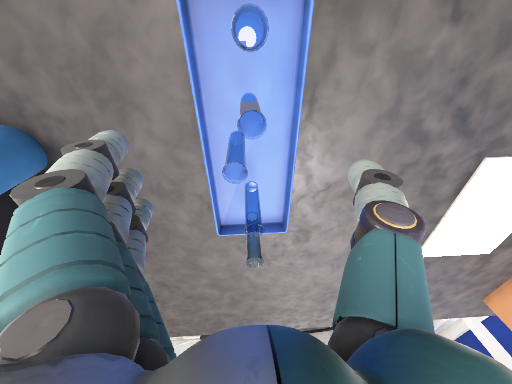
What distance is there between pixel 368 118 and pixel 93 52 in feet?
1.246

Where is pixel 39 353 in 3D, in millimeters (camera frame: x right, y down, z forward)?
(-44, 33, 40)

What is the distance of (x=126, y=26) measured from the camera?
229 millimetres

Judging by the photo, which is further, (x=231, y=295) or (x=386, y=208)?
(x=231, y=295)

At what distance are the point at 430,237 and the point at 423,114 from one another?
319mm

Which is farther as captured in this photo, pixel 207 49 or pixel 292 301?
pixel 292 301

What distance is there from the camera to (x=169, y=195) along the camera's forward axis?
14.43 inches

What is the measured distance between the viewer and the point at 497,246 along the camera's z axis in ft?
1.683

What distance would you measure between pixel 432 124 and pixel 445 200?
0.193m

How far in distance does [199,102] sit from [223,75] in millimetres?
47

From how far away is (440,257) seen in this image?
20.76 inches

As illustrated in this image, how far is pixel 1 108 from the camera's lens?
27.0cm

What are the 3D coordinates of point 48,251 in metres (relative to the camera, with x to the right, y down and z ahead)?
(-0.063, 0.018, 0.060)

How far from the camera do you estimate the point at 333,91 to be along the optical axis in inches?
11.04

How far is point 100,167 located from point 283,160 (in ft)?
0.842

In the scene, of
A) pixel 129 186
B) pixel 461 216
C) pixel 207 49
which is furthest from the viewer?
pixel 461 216

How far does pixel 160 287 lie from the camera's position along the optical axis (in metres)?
0.536

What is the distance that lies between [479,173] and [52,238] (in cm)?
57.2

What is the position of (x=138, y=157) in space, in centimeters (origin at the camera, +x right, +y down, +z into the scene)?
(-19.0, -5.6, 32.1)

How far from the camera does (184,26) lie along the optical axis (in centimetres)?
21.0

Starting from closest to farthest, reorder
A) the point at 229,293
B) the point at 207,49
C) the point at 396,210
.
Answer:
the point at 396,210 < the point at 207,49 < the point at 229,293

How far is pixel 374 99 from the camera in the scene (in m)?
0.290

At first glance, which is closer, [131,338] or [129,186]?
[131,338]
